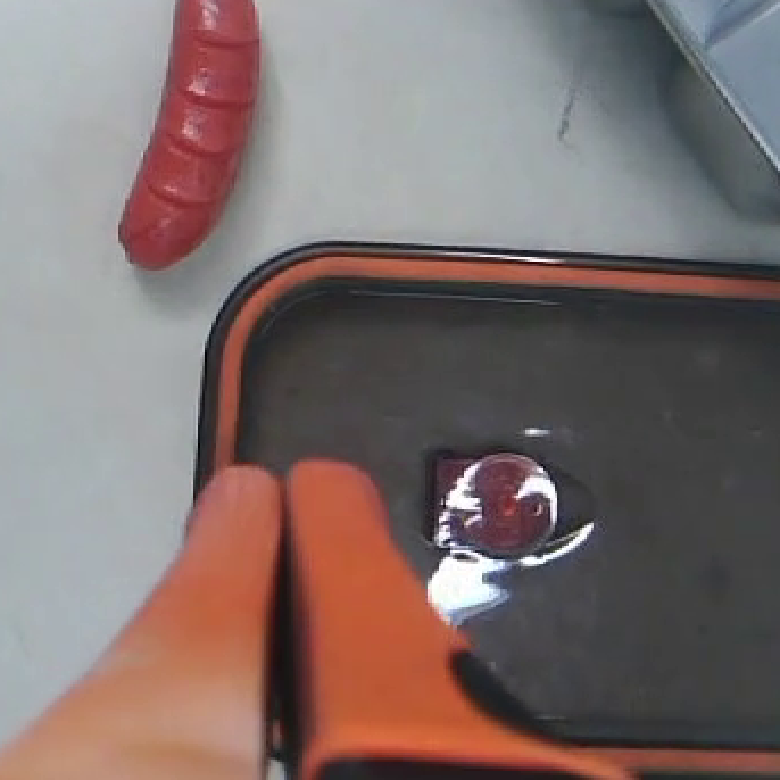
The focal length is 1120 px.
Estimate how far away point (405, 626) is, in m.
0.084
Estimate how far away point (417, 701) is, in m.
0.074
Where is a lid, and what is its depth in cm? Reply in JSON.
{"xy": [710, 415], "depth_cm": 35.6}
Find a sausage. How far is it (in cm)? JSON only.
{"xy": [192, 119], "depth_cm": 33.1}
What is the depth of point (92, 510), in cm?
34.2
